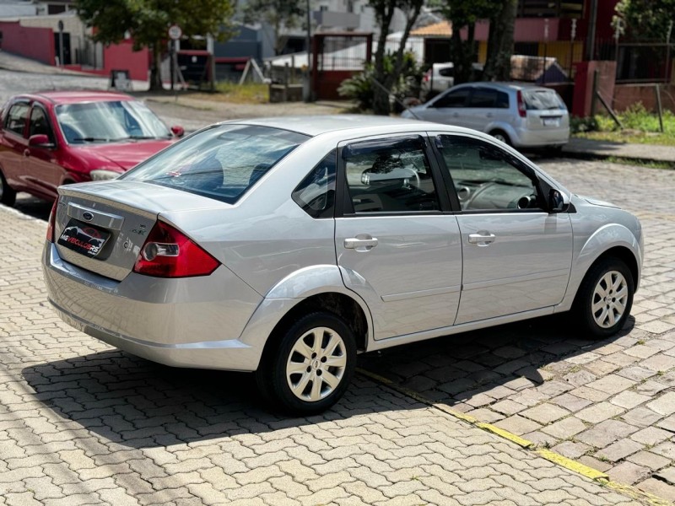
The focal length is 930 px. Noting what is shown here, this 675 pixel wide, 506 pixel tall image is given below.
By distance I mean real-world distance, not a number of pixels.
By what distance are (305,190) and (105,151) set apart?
6.32m

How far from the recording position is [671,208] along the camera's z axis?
13.4 meters

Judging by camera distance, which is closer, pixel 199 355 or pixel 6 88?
pixel 199 355

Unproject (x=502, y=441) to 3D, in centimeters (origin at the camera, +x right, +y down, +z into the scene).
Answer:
(93, 107, 524)

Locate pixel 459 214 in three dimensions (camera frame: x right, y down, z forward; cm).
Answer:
(79, -25, 597)

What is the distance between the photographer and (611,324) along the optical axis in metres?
7.09

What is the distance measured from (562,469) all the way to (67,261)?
10.2 ft

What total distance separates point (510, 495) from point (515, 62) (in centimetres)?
2699

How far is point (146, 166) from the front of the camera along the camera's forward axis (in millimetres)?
6203

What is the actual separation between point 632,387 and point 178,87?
39.7 m

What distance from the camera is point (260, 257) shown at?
505cm

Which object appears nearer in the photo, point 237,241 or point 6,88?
point 237,241

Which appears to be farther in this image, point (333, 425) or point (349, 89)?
point (349, 89)

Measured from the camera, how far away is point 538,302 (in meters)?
6.51

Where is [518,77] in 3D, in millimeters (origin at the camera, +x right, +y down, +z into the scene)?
(5847, -5683, 29938)

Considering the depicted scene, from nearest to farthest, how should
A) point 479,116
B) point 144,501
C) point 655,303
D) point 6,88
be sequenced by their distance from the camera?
1. point 144,501
2. point 655,303
3. point 479,116
4. point 6,88

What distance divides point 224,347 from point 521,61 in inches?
1046

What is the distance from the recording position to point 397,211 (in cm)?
573

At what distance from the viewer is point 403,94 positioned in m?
30.5

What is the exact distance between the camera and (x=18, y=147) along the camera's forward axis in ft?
40.1

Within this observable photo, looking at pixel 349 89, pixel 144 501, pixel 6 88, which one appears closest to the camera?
pixel 144 501

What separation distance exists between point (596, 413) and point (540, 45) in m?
29.7

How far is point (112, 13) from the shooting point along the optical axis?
38344 millimetres
